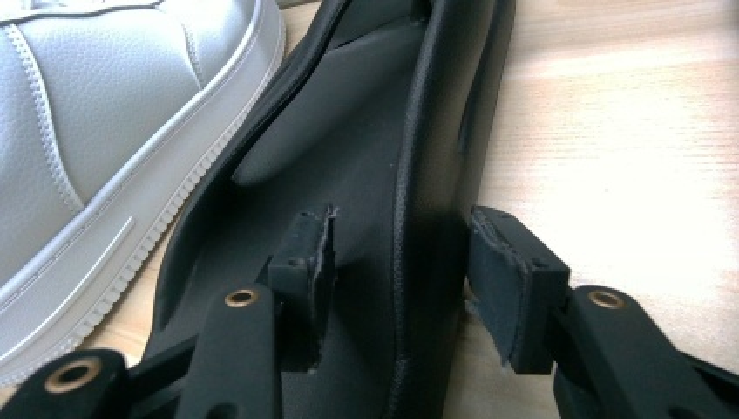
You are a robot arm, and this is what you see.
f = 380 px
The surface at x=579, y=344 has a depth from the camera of 0.06 m.
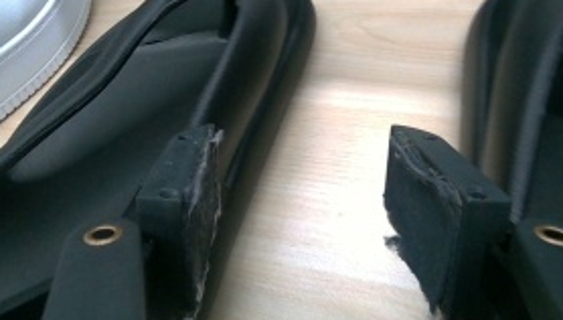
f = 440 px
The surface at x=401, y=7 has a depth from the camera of 0.25 m.
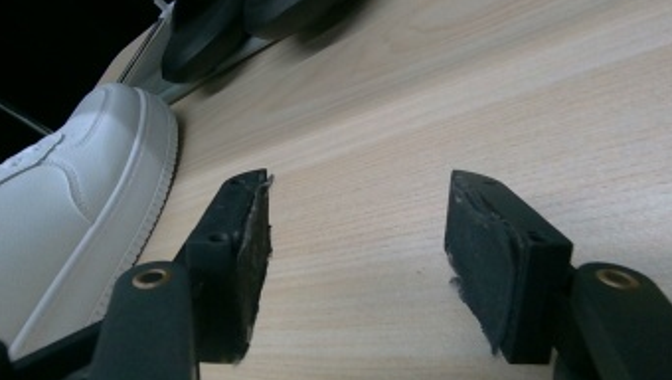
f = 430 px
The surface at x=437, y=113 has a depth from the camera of 0.16 m.
